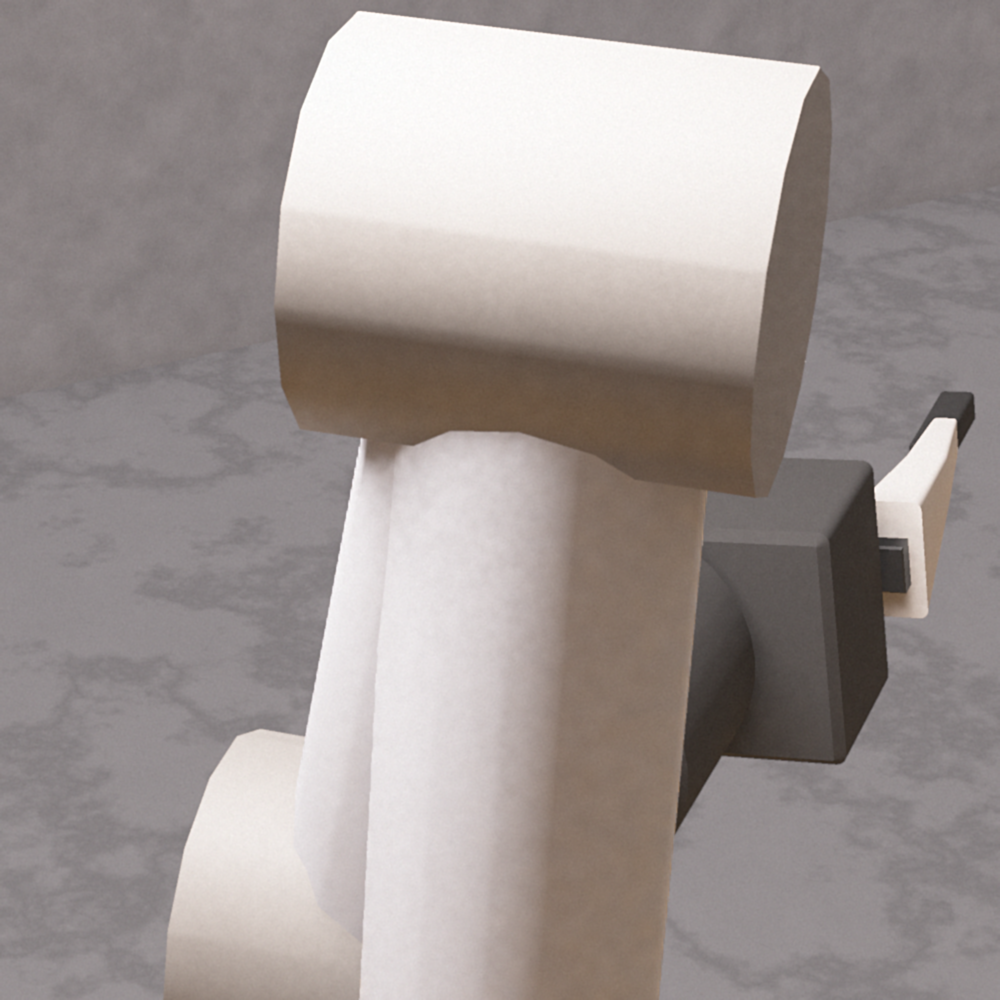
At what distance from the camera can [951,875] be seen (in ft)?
8.425

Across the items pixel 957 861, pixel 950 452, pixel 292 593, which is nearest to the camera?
pixel 950 452

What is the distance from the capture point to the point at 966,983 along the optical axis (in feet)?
7.964

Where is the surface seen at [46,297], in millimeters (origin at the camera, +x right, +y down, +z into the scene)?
(-516, -230, 3333)

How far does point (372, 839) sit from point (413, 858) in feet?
0.056

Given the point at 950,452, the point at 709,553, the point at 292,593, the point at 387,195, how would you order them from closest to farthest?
the point at 387,195 → the point at 709,553 → the point at 950,452 → the point at 292,593

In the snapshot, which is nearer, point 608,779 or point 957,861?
point 608,779

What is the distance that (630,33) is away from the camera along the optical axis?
143.04 inches

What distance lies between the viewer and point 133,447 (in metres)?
3.256

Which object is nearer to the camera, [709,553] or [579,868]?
[579,868]

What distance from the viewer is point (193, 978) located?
54.4cm

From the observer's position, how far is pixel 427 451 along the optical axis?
1.536 ft

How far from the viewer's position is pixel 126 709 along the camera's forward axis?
276.1 centimetres

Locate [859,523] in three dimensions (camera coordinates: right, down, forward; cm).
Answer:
(8.2, 0.5, 67.2)

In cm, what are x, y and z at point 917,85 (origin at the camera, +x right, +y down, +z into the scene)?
(56.1, -55.6, 393.3)

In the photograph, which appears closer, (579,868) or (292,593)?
(579,868)

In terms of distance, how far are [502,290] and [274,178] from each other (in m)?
3.025

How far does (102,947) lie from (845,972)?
617 mm

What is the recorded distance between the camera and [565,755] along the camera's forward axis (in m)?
0.478

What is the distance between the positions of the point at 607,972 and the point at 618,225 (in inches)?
5.36

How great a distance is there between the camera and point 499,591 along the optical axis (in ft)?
1.535

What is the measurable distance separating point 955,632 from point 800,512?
7.656 feet
